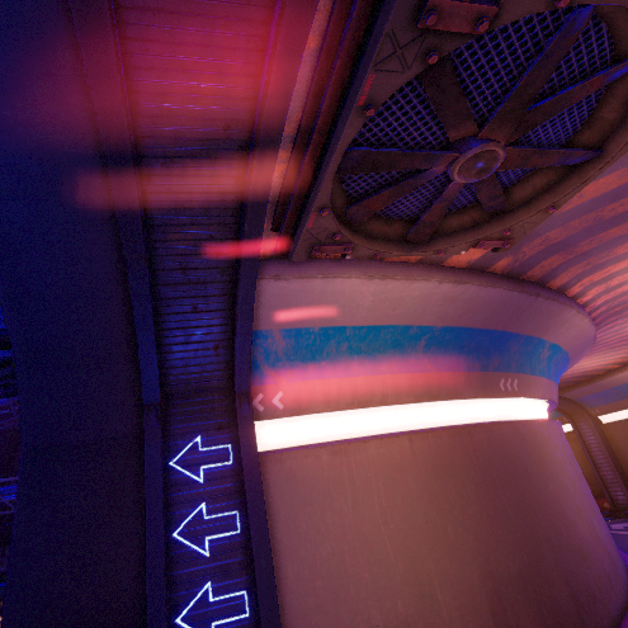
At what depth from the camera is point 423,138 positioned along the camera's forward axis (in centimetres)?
671

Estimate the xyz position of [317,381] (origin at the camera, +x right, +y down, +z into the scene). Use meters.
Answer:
(0.05, 1.77, 11.15)

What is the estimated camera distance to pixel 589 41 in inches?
229

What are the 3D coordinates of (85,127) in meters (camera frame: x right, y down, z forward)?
(-3.49, -2.85, 5.72)

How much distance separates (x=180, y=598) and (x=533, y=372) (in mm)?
15014

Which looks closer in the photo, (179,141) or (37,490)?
(179,141)

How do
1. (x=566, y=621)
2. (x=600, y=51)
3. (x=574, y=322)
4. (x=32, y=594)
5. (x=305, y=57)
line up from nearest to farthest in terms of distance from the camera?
(x=305, y=57)
(x=600, y=51)
(x=32, y=594)
(x=566, y=621)
(x=574, y=322)

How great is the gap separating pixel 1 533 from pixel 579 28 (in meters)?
37.8

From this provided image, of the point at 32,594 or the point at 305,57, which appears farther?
the point at 32,594

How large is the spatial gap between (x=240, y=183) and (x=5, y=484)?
105 ft

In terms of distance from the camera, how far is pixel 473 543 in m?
11.9

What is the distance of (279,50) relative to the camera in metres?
4.55

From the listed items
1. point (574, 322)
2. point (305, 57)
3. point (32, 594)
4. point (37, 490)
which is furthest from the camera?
point (574, 322)

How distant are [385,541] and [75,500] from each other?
24.1ft

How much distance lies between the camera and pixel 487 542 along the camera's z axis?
12.2 m

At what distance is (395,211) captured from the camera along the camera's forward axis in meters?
8.63

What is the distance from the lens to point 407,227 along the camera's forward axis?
912cm

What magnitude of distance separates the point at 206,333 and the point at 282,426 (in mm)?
3644

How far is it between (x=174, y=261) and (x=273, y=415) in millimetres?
4918

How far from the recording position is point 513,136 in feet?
22.4

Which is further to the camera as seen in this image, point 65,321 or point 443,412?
point 443,412

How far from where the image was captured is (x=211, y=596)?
845 cm

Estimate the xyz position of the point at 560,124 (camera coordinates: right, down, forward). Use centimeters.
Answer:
(426, -332, 725)
